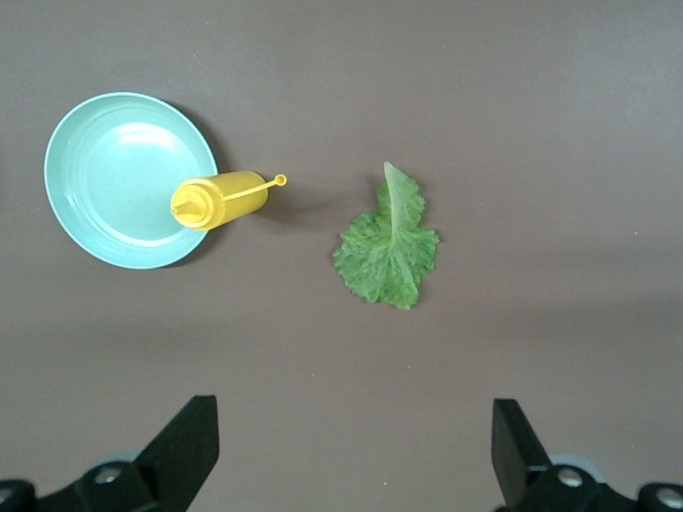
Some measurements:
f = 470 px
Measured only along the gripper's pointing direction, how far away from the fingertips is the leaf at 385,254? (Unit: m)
0.387 m
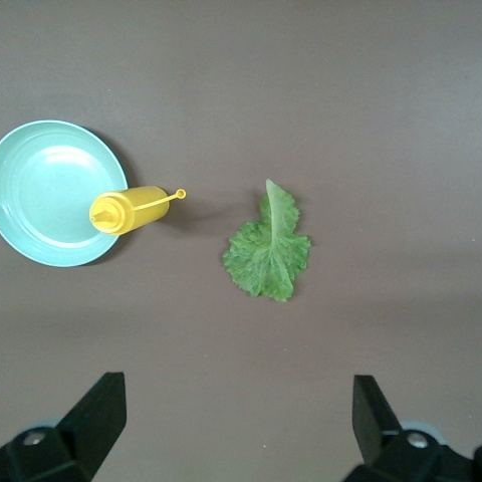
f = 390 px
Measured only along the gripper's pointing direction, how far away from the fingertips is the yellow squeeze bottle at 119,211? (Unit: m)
0.247 m
